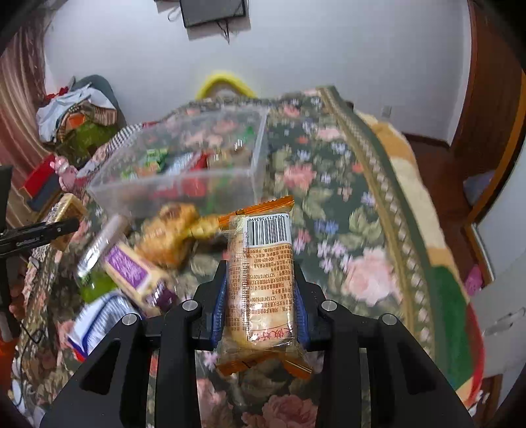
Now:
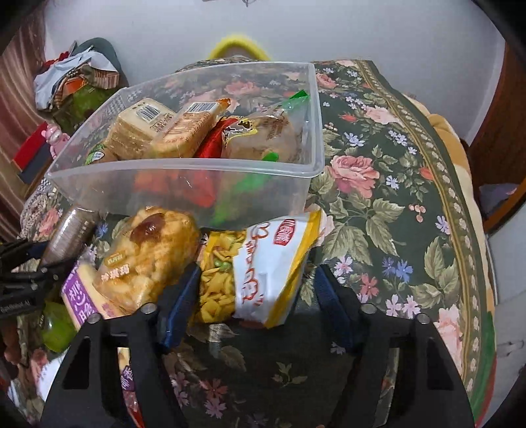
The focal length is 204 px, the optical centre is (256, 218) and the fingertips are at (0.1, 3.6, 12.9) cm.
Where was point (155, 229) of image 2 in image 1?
[174, 213]
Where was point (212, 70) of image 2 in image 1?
[202, 117]
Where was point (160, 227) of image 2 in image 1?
[178, 211]
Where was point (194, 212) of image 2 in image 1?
[195, 205]
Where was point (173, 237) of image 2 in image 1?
[185, 215]
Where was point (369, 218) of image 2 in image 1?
[305, 200]
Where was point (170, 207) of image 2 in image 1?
[181, 202]
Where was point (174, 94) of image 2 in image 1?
[174, 134]
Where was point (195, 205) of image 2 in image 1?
[194, 200]
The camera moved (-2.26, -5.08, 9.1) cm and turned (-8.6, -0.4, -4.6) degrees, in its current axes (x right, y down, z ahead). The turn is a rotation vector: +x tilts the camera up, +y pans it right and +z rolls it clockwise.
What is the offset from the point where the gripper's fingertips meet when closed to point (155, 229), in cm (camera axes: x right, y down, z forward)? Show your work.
Same point in image 1: (174, 213)
Lens distortion: small
Corrected for the turn = (174, 213) rotated by (8.6, 0.4, 4.6) degrees = (176, 175)
Disparity in y = 175 - 229 = -54 px
Pixels from centre = 175 - 218 = -43 px
Depth = (focal length × move down - pixels from centre × move ahead) / disparity = (204 × (-5.08) - (-43) × 9.1) / (-54) = (-1036.32 - (-391.3)) / (-54) = -645.02 / (-54) = 11.9 cm
Right of the camera ≈ -6.5 cm
Down from the camera ≈ 0.7 cm
From the fingertips = (right, down, depth) - fingertips = (-6.5, 0.7, 11.9) - (0.1, 3.6, 12.9) = (-6.6, -2.9, -1.0) cm
Between the fingers? no
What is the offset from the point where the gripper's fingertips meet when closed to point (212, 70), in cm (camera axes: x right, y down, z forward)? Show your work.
Same point in image 1: (202, 117)
Lens distortion: too large to triangulate
Depth ≈ 17.1 cm
Right of the camera ≈ -4.7 cm
Down from the camera ≈ -15.7 cm
From the fingertips = (right, down, depth) - fingertips = (-4.7, -15.7, 17.1) - (0.1, 3.6, 12.9) = (-4.8, -19.3, 4.2) cm
Between the fingers? no
